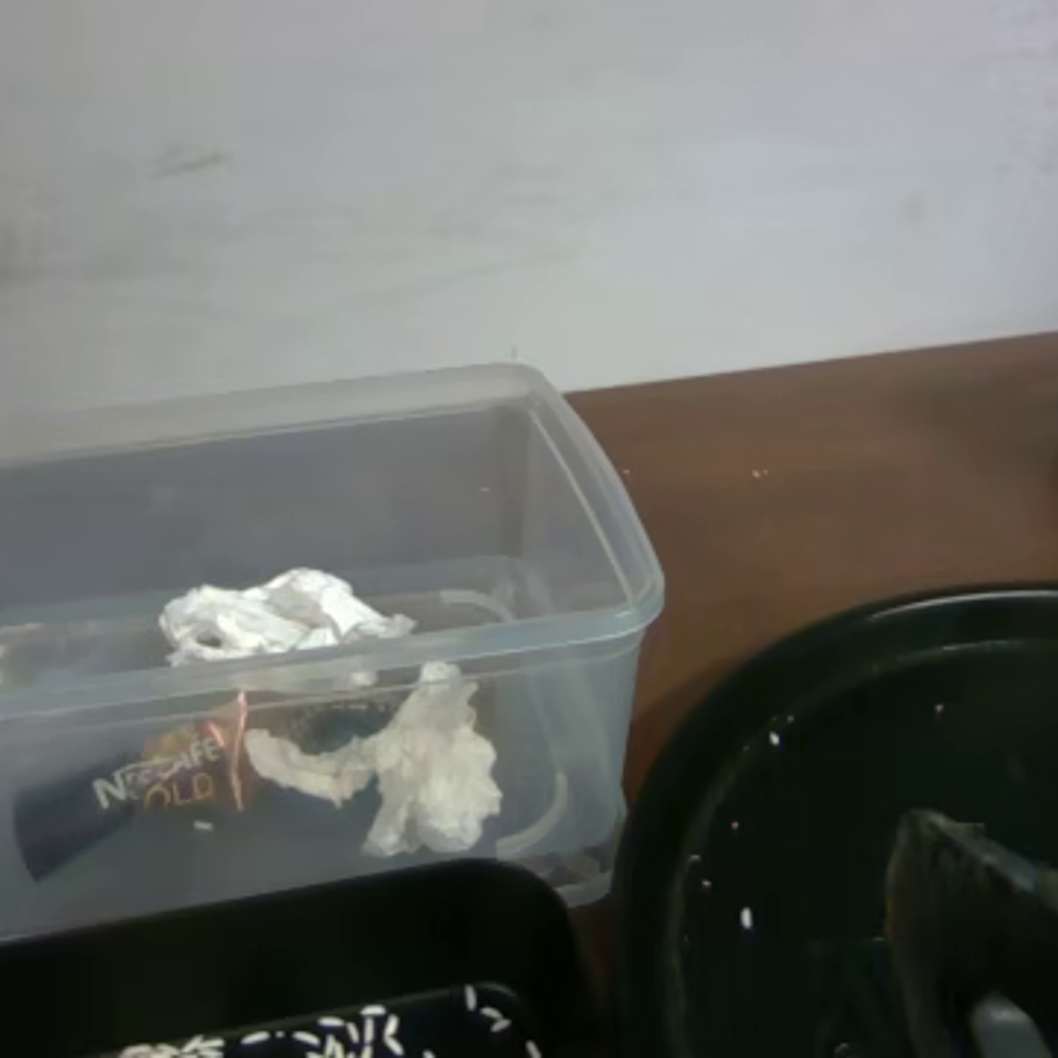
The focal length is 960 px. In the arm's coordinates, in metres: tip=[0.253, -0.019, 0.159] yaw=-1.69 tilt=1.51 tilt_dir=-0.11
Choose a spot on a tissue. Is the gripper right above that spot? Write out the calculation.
Tissue: pixel (280, 615)
Spot straight below the gripper: below the image
Offset right in the image ~ -0.071 m
Offset up in the image ~ 0.252 m
Image right, in the arm's axes = (cos(yaw), sin(yaw)) = (cos(-1.69), sin(-1.69)) = (-0.119, -0.993)
Image up, in the arm's axes = (-sin(yaw), cos(yaw)) = (0.993, -0.119)
Move = offset right * image right + offset up * image up = -0.071 * (-0.119, -0.993) + 0.252 * (0.993, -0.119) = (0.259, 0.041) m
Target = tip + move = (0.253, -0.019) + (0.259, 0.041) = (0.512, 0.022) m
Distance to move = sqrt(0.259**2 + 0.041**2) = 0.262 m
Lined up (within 0.02 m)? 0.262 >= 0.02, so no
